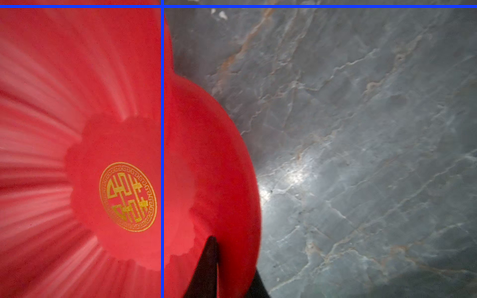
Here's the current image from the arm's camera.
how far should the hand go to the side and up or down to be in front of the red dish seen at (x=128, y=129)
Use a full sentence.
The planar move that aligns the end effector with the red dish seen at (x=128, y=129) is 8.1 cm left and 3.9 cm up.

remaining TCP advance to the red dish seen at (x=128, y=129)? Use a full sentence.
The fingertips would draw even with the red dish seen at (x=128, y=129) after a forward move of 7.0 cm.

